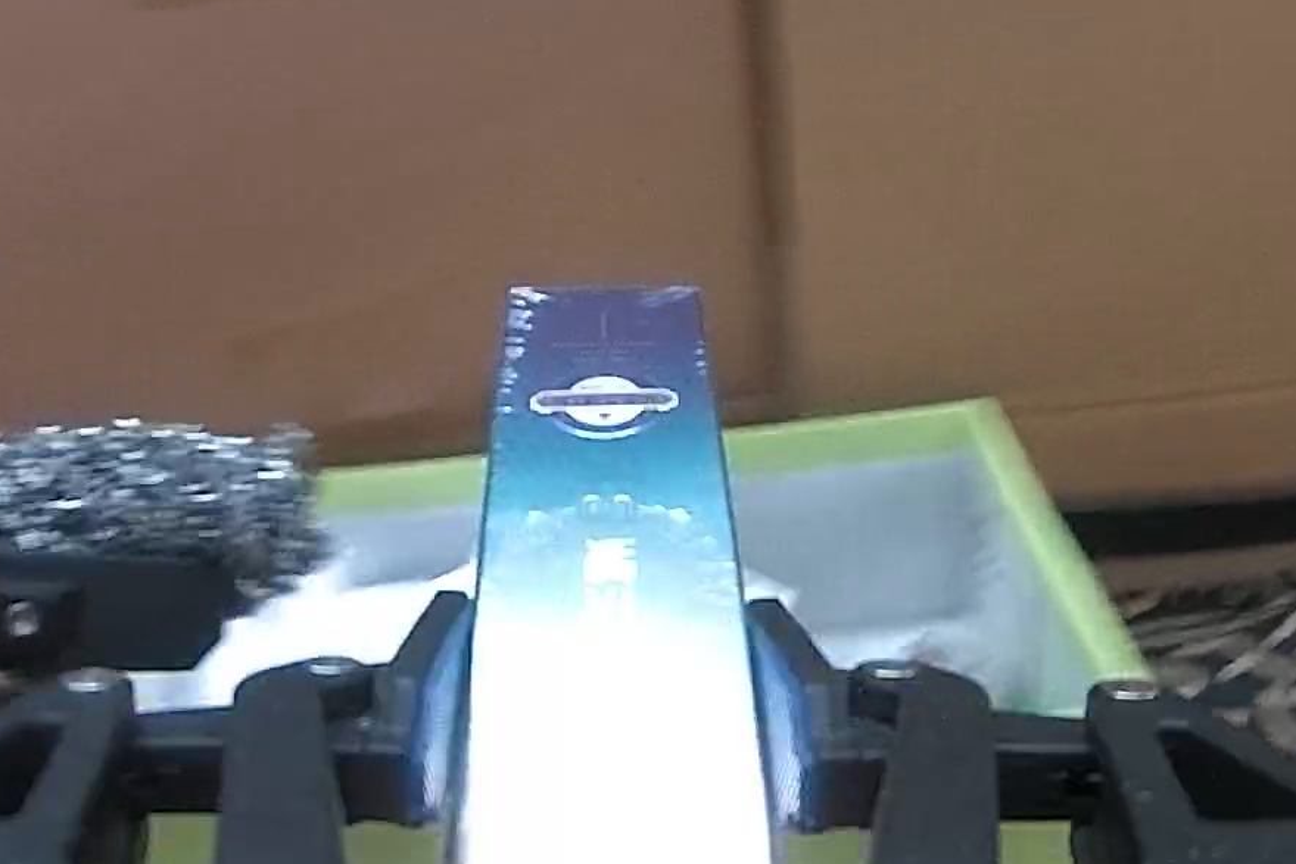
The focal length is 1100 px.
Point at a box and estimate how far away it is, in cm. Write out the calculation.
Location: (606, 562)
Endpoints: (476, 604), (742, 604)
Apparent size = 742 − 476 = 266 px
Actual size ≈ 3.1 cm
Distance = focal length × actual size / apparent size = 1100 × 3.1 / 266 = 12.8 cm
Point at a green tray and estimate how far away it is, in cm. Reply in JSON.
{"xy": [1052, 533], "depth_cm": 28.6}
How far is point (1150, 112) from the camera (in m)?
0.341
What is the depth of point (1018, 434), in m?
0.389
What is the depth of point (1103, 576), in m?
0.403
